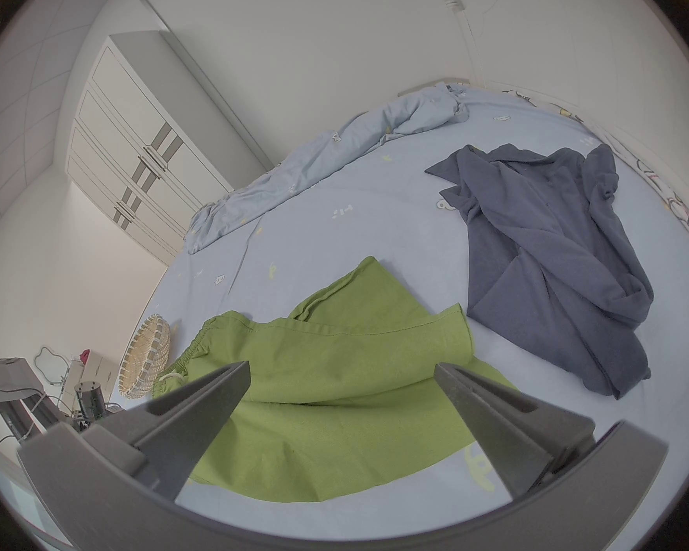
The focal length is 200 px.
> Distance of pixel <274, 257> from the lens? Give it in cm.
45.0 centimetres
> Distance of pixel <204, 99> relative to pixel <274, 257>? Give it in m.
1.568 metres
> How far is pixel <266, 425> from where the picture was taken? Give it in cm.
19.3 centimetres
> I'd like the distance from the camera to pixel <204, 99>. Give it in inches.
37.6 inches
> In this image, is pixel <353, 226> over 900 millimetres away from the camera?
no
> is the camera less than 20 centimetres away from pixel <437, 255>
no
